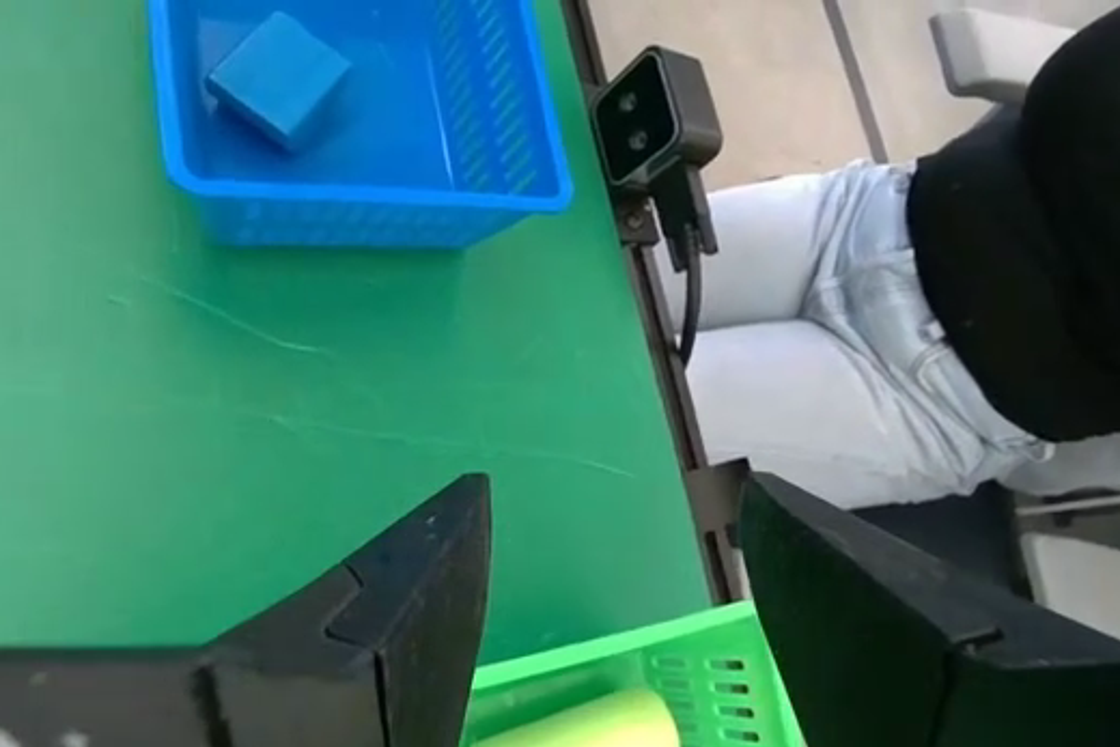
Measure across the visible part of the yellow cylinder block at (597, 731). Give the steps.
Actual span ≈ 5.3 cm
Edges: (500, 731), (677, 731)
Apparent span = 677 - 500 = 177 px
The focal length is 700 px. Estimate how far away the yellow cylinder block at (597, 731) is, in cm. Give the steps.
Depth = focal length · actual span / apparent span = 700 · 5.3 / 177 = 21.0 cm
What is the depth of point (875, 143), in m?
1.735
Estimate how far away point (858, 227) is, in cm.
68.7
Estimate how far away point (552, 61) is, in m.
0.302
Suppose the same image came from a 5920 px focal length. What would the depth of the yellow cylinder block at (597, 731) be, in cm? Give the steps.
Depth = focal length · actual span / apparent span = 5920 · 5.3 / 177 = 177.3 cm
